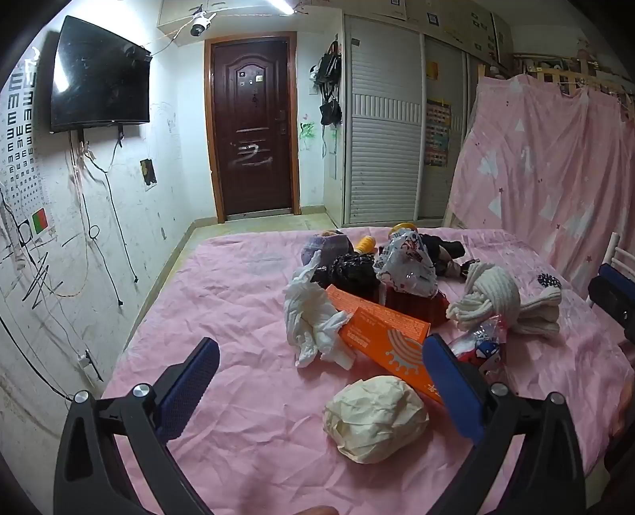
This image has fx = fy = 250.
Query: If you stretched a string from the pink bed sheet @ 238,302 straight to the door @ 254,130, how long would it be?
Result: About 247.3cm apart.
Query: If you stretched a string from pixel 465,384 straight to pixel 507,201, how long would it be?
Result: About 158.3cm apart.
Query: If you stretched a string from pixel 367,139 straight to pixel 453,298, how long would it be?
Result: About 191.3cm apart.
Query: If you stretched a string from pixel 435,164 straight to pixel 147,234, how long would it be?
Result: About 252.5cm apart.
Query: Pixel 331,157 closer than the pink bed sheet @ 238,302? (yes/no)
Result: No.
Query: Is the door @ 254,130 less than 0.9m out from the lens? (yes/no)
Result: No.
